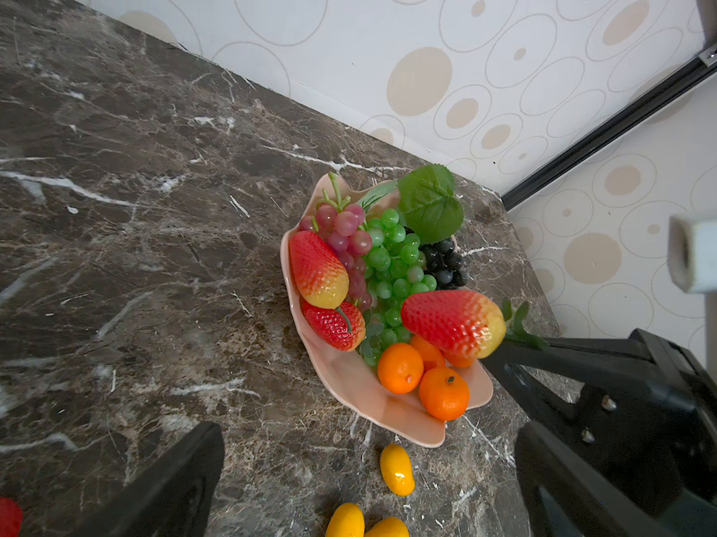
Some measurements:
From the image, the width of the red-and-yellow strawberry at x=451, y=321 is estimated at 5 centimetres.
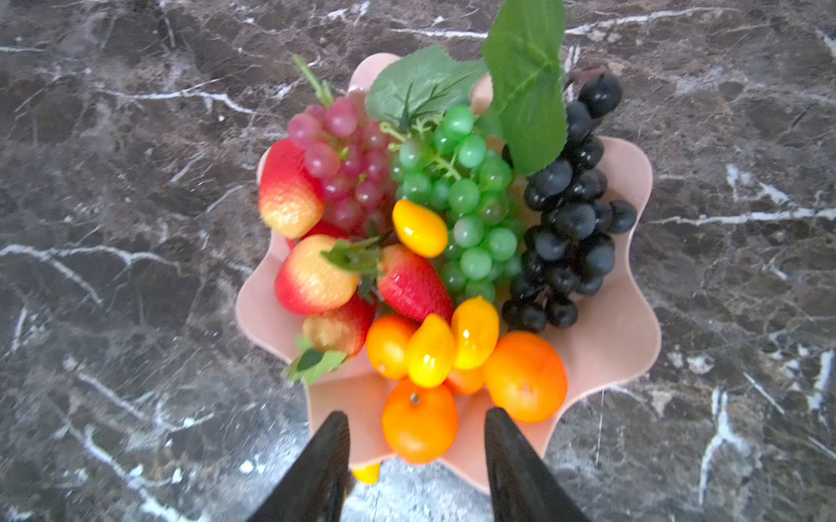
From the image, the width of the tangerine at x=418, y=426 is estimated at 4 centimetres.
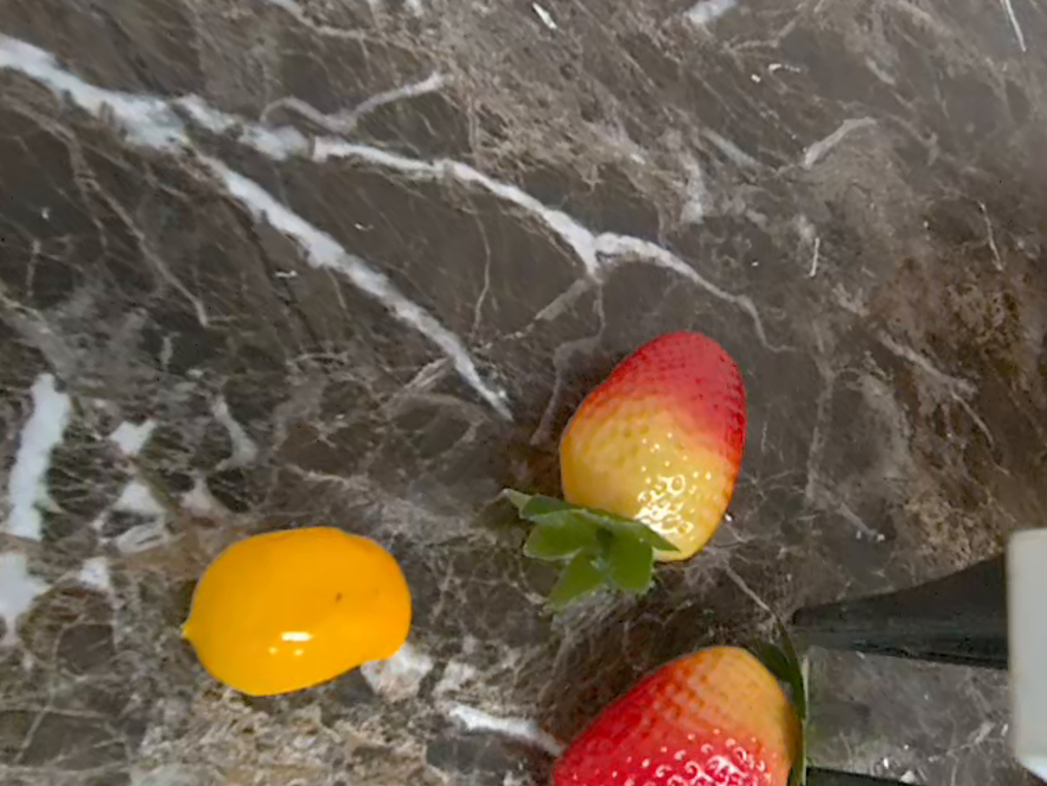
From the image, the width of the yellower strawberry at x=657, y=441 is estimated at 4 centimetres.
